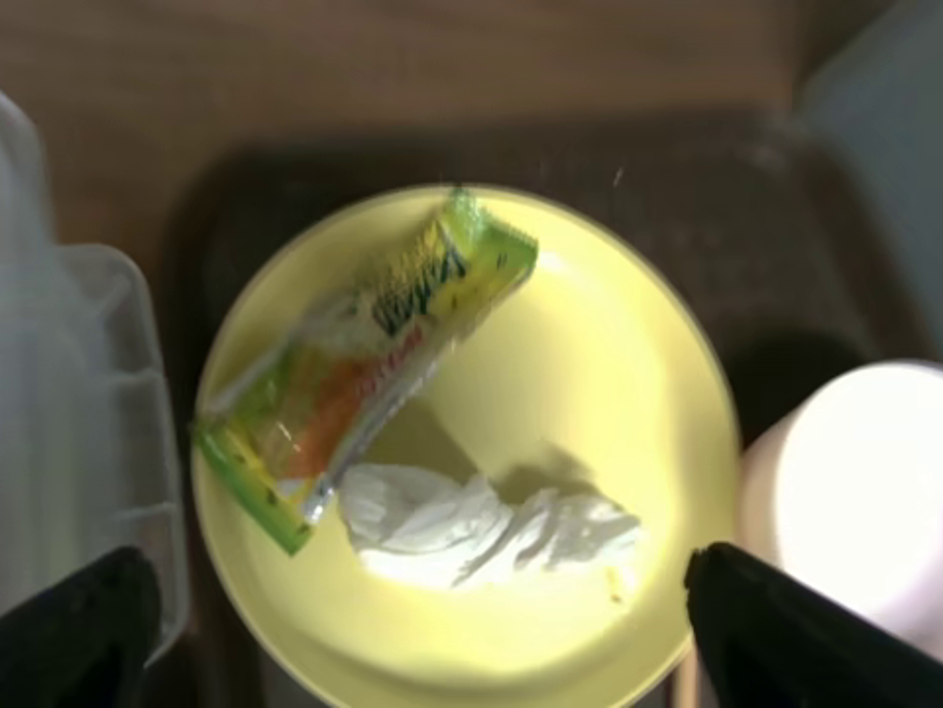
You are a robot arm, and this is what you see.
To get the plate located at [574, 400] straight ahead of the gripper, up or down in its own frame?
The gripper should go down.
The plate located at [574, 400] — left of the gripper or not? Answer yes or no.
No.
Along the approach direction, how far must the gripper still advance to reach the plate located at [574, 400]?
144 millimeters ahead.
